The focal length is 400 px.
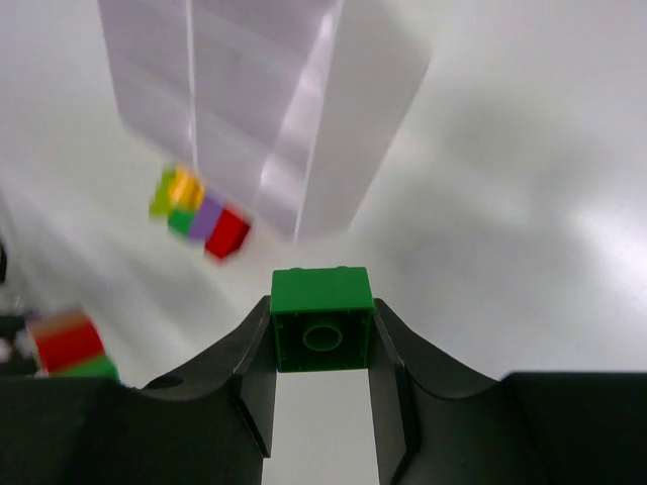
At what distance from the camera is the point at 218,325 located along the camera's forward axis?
1.246ft

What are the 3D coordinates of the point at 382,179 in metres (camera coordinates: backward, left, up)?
(-0.285, -0.037, 0.049)

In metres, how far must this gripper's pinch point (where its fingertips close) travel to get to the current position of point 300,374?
0.212

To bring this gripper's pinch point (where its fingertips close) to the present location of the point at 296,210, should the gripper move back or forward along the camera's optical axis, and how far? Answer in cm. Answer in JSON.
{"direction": "forward", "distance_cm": 11.8}

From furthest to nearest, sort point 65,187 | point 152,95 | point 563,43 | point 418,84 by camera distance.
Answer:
point 65,187, point 152,95, point 418,84, point 563,43

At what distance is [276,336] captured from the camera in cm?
12.6

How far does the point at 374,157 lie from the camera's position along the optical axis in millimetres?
270

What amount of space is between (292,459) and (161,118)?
0.312m

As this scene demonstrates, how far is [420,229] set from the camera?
0.277 metres

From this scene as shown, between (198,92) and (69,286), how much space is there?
39.2 cm

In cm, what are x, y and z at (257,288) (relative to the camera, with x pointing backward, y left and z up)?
(-35.3, 6.5, -3.6)

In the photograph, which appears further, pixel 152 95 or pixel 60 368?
pixel 152 95

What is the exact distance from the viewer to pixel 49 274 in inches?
20.46

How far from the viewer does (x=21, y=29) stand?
48.5 cm

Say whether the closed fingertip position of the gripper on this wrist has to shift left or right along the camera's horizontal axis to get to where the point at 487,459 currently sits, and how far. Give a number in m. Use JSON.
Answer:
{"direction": "right", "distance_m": 0.021}

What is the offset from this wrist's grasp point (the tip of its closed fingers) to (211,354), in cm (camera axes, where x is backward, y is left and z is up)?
(5.8, 2.5, -0.3)

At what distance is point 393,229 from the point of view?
0.939 ft

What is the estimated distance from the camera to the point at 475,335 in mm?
267

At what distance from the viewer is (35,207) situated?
51.6 centimetres

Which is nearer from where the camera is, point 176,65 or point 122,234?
point 176,65

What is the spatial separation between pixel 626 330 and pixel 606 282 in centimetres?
3.0

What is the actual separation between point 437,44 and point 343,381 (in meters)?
0.256

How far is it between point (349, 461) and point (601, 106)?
30.9 centimetres

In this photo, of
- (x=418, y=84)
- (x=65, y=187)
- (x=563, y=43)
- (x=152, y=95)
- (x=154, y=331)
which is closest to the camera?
(x=563, y=43)

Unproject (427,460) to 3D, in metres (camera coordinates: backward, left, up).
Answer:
(-0.064, -0.016, -0.035)

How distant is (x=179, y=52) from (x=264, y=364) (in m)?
0.296

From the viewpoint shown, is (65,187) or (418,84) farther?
(65,187)
